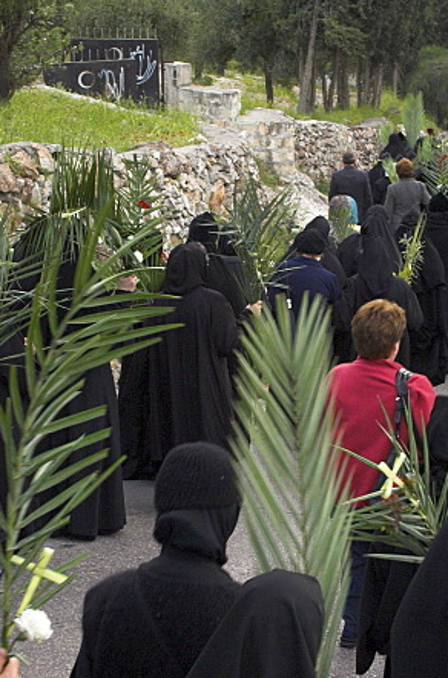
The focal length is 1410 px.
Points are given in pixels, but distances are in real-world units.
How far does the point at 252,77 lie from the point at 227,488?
41880mm

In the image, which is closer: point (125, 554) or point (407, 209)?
point (125, 554)

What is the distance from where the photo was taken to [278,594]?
244cm

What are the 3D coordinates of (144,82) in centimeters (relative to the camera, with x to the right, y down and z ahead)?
(-120, -390, 2147)

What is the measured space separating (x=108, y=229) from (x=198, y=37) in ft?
103

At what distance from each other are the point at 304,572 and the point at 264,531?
15 centimetres

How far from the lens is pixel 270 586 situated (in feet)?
8.03

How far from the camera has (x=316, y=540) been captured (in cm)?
261

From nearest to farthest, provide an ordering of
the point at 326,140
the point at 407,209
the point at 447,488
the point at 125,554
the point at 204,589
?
the point at 204,589, the point at 447,488, the point at 125,554, the point at 407,209, the point at 326,140

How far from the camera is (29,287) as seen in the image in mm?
7467

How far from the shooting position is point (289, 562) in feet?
8.78

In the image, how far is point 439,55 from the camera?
48.9 meters

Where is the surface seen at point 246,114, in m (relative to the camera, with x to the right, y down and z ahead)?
(0.44, -4.44, 27.92)

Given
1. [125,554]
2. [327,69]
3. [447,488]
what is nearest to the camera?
[447,488]

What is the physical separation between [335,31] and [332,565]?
30.9 metres

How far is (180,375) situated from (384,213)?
3.78m

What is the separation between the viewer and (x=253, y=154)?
19.6m

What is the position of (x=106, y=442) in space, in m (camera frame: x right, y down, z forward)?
(-0.64, 0.57, 7.74)

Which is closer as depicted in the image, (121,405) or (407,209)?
(121,405)

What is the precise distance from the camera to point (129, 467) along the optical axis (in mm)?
8946

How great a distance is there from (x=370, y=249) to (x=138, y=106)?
10945 millimetres

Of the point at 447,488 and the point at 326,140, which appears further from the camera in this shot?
the point at 326,140

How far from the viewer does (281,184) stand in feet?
66.5
